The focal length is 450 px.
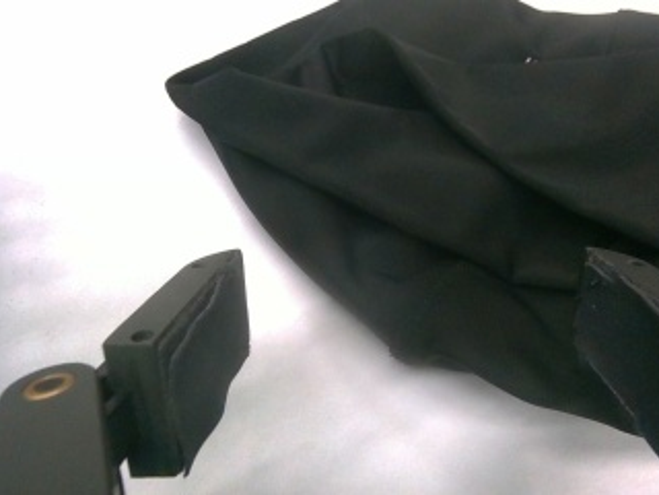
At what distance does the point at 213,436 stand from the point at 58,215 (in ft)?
0.28

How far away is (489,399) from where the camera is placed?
11.5 centimetres

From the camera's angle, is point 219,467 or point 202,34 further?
point 202,34

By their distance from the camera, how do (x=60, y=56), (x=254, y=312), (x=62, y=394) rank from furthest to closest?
(x=60, y=56), (x=254, y=312), (x=62, y=394)

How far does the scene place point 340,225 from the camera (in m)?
0.13

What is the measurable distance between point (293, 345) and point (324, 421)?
0.073 ft

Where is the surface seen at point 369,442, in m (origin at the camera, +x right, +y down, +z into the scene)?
(0.011, 0.051, 0.116)

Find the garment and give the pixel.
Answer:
[505, 155]

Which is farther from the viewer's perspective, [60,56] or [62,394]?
[60,56]

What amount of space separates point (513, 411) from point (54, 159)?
162 millimetres

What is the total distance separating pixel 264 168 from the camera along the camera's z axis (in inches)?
5.65

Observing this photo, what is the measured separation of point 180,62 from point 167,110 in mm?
24

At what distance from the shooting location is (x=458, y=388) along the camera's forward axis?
116 millimetres

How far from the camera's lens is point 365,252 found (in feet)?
0.42

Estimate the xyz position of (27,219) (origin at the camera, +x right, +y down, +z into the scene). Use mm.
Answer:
(-92, -8, 144)

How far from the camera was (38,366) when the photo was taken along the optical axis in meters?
0.12

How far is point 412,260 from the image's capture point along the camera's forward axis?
0.13 meters

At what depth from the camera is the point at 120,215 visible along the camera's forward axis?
0.14 metres
